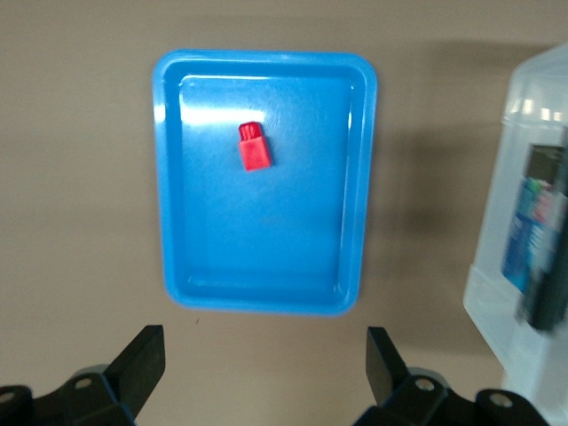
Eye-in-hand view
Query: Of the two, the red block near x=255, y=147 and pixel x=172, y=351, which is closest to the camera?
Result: That would be the red block near x=255, y=147.
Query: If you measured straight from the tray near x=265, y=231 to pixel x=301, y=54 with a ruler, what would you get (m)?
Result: I'd say 0.225 metres.
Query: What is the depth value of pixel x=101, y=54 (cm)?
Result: Its depth is about 42.4 centimetres.
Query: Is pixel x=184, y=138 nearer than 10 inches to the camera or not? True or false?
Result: false
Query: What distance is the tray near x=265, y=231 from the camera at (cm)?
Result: Around 47.3 centimetres.
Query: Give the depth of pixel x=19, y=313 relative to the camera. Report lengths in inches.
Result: That's 20.6 inches.
